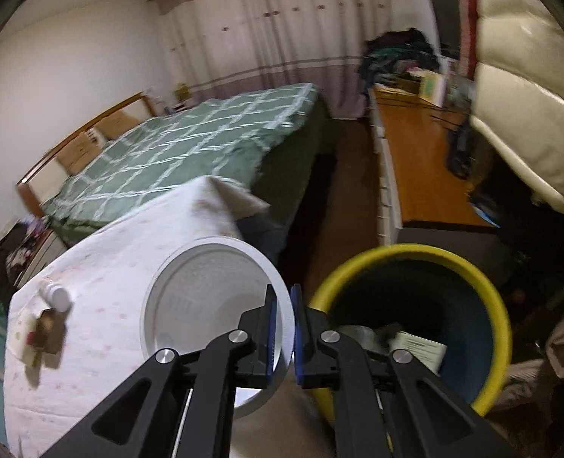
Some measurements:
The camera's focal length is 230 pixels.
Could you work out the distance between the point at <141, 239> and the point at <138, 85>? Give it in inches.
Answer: The distance is about 120.3 in.
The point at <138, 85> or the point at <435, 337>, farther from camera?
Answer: Probably the point at <138, 85>.
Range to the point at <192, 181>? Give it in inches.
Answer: 12.9 in, roughly.
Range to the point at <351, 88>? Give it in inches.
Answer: Approximately 85.9 in.
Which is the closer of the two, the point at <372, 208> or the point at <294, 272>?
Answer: The point at <294, 272>.
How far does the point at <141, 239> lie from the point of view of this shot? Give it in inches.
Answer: It's 11.0 in away.
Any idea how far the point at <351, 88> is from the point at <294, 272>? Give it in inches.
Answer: About 86.1 in, straight-line.
